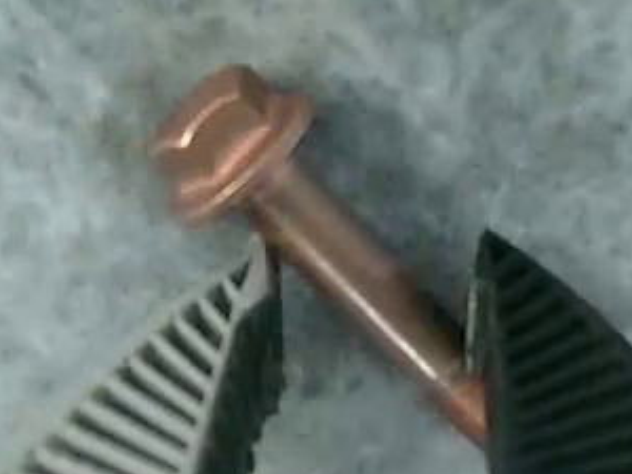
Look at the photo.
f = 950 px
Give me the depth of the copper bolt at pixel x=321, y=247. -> Estimated at 11.1 centimeters.
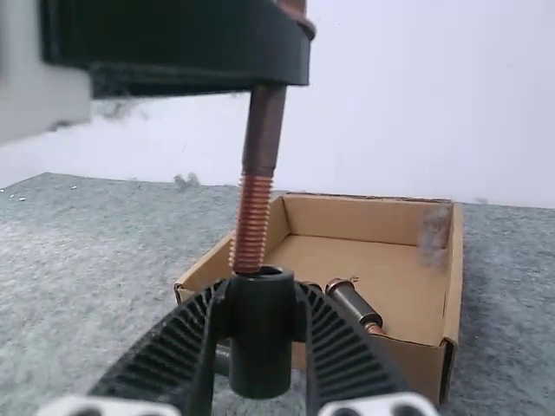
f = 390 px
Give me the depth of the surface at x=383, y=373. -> Estimated at 7.9 centimeters.
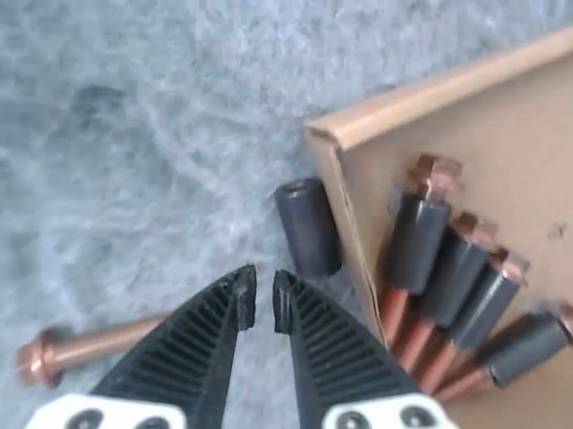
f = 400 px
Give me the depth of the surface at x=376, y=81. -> Estimated at 14.2 centimeters.
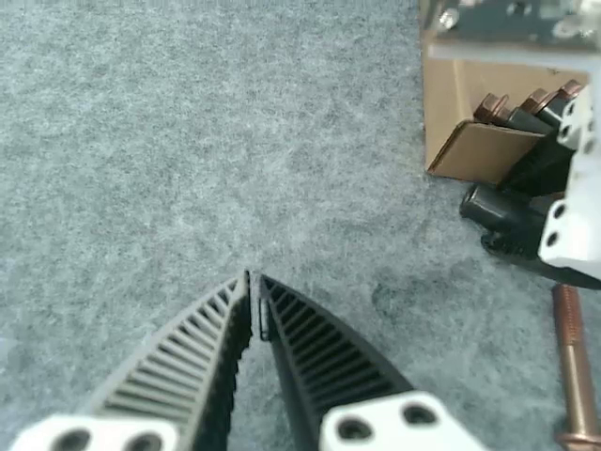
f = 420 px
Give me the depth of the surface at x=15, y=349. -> Estimated at 15.6 centimeters.
